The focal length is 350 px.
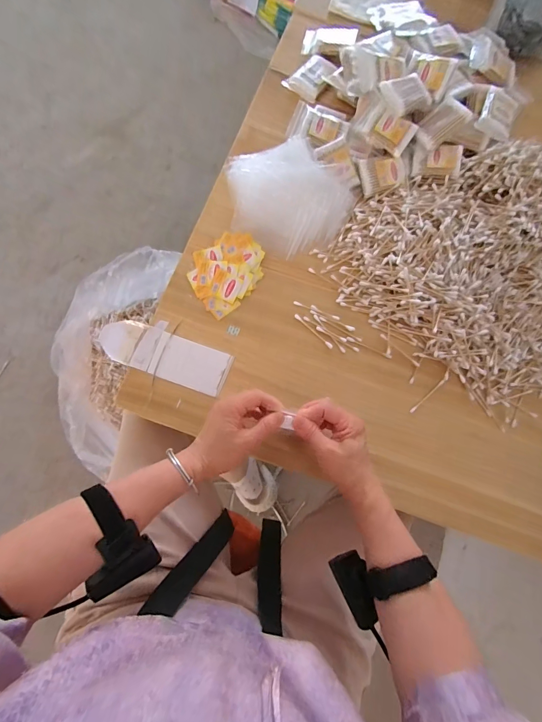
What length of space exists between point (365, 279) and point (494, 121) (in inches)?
12.32

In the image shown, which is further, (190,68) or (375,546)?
(190,68)

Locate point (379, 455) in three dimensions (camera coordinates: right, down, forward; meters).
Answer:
(0.148, 0.129, 0.472)

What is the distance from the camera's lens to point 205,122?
120.4 centimetres

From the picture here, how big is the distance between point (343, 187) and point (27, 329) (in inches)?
39.01

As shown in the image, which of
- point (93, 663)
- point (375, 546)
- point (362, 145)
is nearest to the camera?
point (93, 663)

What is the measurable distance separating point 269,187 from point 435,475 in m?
0.463

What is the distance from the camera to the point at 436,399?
48.4 cm

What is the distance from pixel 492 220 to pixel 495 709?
555mm

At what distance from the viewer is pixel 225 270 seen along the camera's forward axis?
0.513 m

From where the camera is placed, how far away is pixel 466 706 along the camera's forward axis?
25.4 cm

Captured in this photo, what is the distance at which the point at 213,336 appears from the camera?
1.639ft

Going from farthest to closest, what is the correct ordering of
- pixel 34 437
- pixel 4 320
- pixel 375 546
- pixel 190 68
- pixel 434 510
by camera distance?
pixel 190 68
pixel 4 320
pixel 34 437
pixel 434 510
pixel 375 546

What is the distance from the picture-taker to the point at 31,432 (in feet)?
3.205

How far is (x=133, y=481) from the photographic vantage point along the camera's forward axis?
1.130ft

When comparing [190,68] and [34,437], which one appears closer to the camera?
[34,437]

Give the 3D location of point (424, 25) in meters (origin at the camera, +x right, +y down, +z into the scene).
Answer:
(0.249, -0.543, 0.579)

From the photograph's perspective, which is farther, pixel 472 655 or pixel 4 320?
pixel 4 320

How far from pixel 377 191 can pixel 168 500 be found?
529mm

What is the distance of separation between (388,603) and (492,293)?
0.425 metres

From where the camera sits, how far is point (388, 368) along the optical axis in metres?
0.501

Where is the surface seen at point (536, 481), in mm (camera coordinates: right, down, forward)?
(349, 159, 451)

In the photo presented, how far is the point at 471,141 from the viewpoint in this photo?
0.543m
